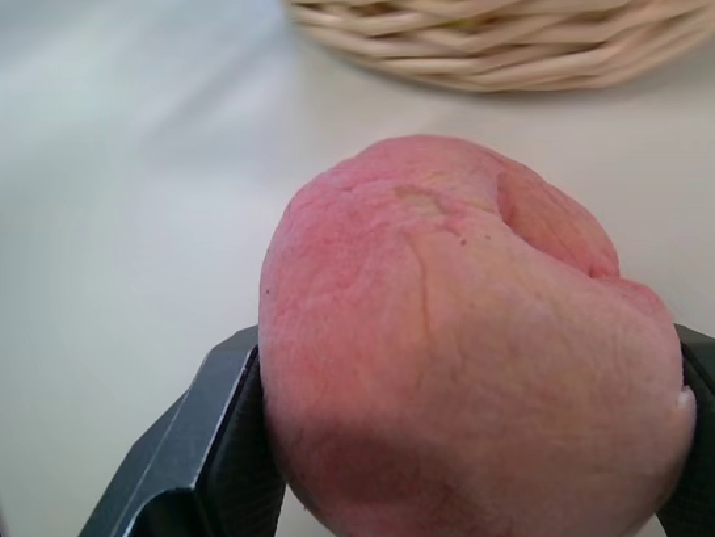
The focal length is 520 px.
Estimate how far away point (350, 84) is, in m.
0.179
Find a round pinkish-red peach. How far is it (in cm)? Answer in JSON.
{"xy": [470, 376], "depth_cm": 5.7}
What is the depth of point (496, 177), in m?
0.079
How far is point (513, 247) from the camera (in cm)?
6.3
